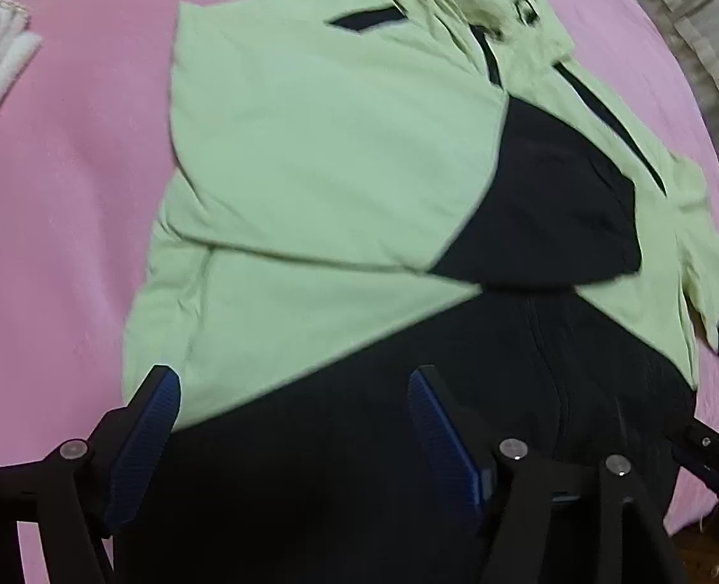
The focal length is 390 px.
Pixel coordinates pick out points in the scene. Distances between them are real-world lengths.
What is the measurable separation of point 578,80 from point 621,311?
317 millimetres

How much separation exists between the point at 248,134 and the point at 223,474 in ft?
0.870

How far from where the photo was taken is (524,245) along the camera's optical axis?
13.64 inches

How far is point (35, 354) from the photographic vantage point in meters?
0.232

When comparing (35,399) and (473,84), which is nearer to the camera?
(35,399)

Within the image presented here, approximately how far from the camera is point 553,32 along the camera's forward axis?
1.377 feet

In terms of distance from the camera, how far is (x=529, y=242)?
349mm

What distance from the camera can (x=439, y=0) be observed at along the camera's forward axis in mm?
381

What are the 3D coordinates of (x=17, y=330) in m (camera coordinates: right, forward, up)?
(-0.279, 0.230, -0.036)

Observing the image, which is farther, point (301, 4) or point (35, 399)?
point (301, 4)

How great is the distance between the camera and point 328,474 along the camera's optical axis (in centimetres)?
26.2

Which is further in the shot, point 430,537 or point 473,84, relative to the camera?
point 473,84

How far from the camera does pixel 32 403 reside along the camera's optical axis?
0.735 feet

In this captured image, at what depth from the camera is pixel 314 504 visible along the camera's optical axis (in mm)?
254

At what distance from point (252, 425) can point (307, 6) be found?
0.417 metres

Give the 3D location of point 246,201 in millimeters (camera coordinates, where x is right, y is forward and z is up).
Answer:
(-85, 285, 70)

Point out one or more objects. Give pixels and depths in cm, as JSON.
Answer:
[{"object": "jacket", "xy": [326, 168], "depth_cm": 30.6}, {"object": "pink bed", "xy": [77, 72], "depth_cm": 27.8}]

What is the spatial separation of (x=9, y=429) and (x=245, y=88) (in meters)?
0.366
